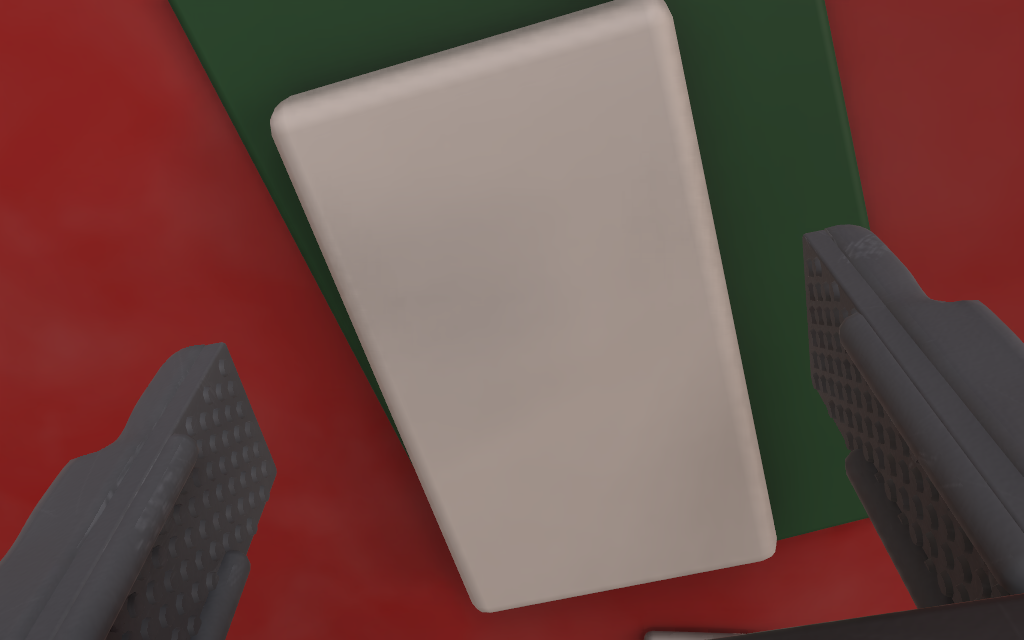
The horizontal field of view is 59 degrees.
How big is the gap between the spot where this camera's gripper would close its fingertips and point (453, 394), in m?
0.051

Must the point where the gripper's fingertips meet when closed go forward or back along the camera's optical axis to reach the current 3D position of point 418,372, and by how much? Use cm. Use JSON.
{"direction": "forward", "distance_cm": 4.6}

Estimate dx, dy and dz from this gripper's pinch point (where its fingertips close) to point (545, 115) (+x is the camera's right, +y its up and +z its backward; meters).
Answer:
(0.005, 0.045, -0.017)

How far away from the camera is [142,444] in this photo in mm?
126

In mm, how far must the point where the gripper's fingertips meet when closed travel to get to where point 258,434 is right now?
48

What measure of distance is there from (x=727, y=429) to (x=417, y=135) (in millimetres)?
95

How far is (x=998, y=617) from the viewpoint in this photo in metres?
0.061

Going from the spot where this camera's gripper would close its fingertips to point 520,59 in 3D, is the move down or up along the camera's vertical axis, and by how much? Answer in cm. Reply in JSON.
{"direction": "up", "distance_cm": 5.4}

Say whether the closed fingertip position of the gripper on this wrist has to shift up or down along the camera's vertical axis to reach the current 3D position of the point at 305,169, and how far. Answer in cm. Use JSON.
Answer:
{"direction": "up", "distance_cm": 3.6}

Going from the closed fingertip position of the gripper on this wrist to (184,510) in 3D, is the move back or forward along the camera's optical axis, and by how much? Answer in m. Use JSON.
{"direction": "back", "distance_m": 0.028}

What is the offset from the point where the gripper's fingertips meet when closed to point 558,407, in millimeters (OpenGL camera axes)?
(9, -13, -49)

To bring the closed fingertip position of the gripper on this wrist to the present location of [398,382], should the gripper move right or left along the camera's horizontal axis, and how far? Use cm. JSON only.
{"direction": "left", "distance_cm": 2.7}

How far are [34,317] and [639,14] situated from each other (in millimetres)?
157

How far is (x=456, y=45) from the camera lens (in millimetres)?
178

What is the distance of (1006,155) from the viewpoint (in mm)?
191

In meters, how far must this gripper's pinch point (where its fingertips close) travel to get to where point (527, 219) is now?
0.038

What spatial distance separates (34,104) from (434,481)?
120mm

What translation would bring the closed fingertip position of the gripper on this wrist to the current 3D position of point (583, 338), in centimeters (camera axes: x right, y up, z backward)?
(1.4, 0.3, -4.0)

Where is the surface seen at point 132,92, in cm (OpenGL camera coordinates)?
(-7.9, 4.8, -18.9)

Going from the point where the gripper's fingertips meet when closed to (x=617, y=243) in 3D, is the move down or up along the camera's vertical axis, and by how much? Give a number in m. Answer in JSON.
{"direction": "up", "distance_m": 0.022}
